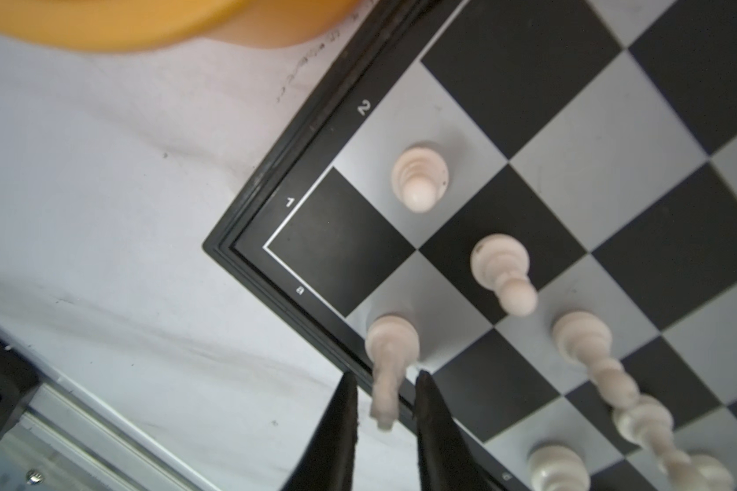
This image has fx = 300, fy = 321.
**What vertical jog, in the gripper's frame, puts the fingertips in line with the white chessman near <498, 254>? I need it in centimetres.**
Nudge it 4.3 cm up.

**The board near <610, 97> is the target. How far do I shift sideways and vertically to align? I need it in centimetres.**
Approximately 5.9 cm right and 8.0 cm up.

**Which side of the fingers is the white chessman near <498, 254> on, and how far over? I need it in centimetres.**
It's 3.3 cm right.

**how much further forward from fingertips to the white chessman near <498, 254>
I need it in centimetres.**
Looks like 0.7 cm.

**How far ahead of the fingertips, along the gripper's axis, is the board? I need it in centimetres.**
Around 1.8 cm forward.

